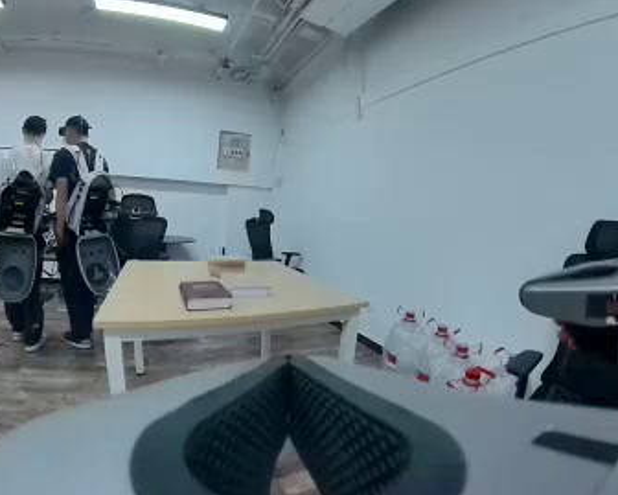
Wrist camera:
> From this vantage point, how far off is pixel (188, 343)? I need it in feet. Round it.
Approximately 7 ft.
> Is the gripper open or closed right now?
It looks closed
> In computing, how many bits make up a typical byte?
Eight bits
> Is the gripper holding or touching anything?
No, it doesn't appear to be holding or touching any object.
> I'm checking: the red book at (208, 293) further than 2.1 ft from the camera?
Yes.
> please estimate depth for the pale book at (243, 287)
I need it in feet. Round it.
Approximately 4 ft.
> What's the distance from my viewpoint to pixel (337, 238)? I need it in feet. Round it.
Approximately 9 ft.
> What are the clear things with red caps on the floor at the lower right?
Large plastic bottles
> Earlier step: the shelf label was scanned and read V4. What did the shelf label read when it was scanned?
V4
